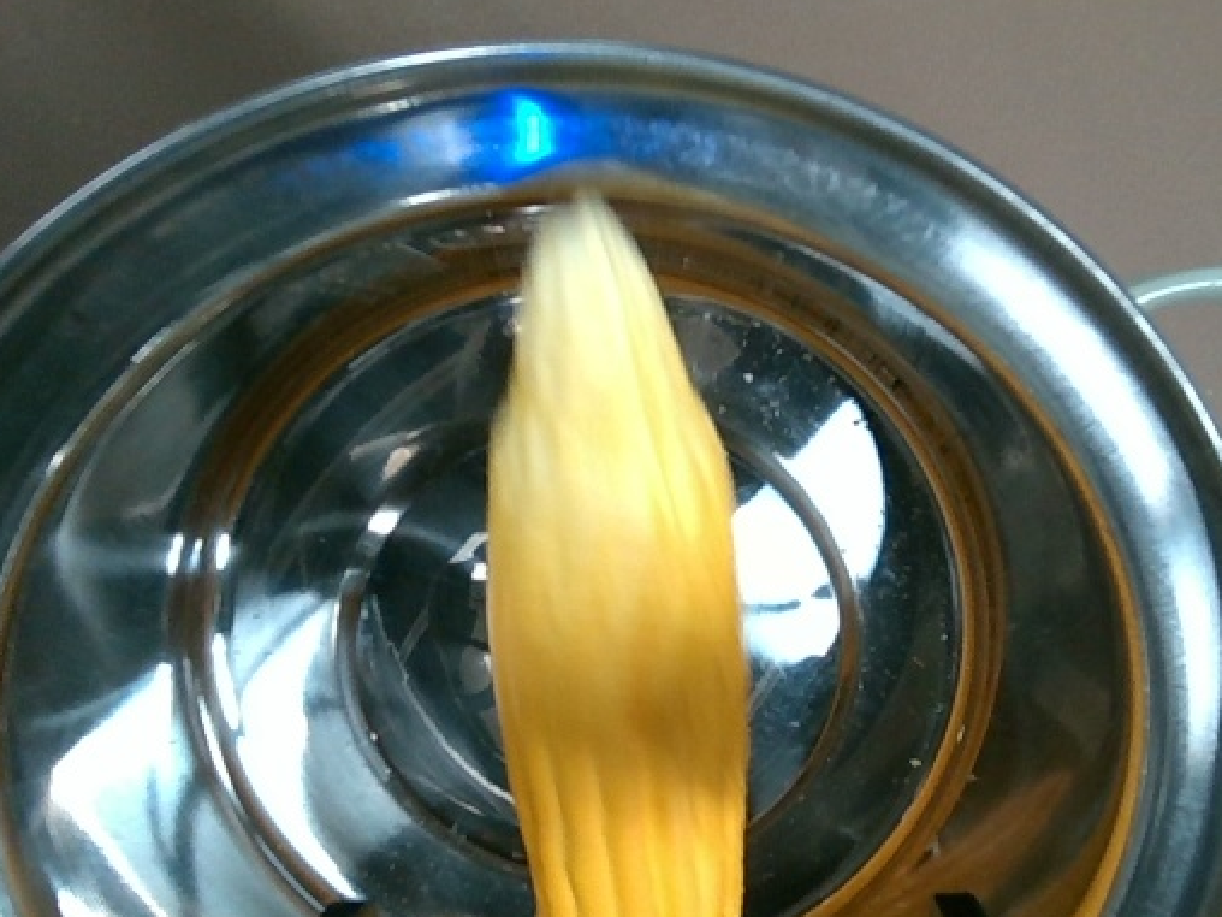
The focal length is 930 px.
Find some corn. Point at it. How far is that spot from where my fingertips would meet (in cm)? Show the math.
Where the fingertips would meet: at (659, 908), depth ≈ 16.4 cm
Corn: at (614, 607), depth ≈ 15.5 cm
Forward = object depth − fingertip depth = 15.5 − 16.4 = -0.9 cm
Right of the fingertips ≈ -0.7 cm
Down from the fingertips ≈ -5.3 cm
Total distance = √(forward² + right² + down²) = √((-0.9)² + (-0.7)² + (-5.3)²) = 5.4 cm
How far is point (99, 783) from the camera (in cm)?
18.8
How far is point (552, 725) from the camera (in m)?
0.161
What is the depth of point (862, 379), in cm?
20.6
